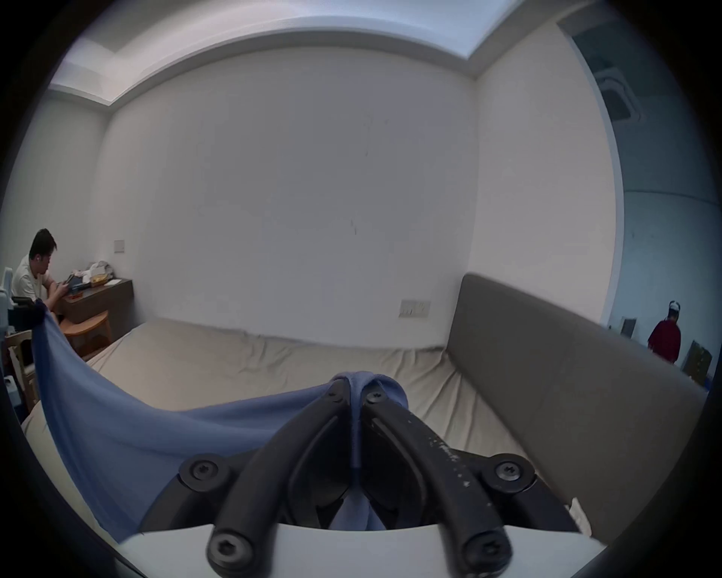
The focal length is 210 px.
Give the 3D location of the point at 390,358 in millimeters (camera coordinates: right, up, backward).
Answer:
(159, -371, -1100)

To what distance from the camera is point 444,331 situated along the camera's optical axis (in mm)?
1232

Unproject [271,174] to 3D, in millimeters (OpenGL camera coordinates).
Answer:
(-459, 592, -932)

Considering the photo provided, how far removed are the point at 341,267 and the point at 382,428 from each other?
104.1cm

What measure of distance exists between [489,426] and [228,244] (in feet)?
4.889

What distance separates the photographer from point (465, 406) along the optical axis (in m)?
0.749

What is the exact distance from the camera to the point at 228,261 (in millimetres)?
1016

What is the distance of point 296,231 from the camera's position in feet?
3.359

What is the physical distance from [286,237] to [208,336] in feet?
2.370

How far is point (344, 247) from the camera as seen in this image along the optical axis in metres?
1.067

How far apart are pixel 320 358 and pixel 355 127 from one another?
1.214m

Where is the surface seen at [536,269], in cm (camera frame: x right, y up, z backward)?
(68.2, 7.8, -65.1)

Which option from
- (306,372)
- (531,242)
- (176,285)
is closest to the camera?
(531,242)

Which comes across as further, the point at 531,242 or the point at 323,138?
the point at 323,138

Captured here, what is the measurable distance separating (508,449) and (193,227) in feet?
5.899

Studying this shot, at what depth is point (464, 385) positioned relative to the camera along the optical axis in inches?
35.39

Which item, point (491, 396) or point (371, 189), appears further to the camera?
point (371, 189)

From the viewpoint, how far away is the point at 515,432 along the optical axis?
53.6 cm

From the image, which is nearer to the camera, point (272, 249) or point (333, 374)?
point (333, 374)

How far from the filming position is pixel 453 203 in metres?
1.055

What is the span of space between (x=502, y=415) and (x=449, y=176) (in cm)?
119.3

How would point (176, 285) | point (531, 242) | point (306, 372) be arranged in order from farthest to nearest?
point (176, 285)
point (306, 372)
point (531, 242)

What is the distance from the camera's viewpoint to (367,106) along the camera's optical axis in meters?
0.882
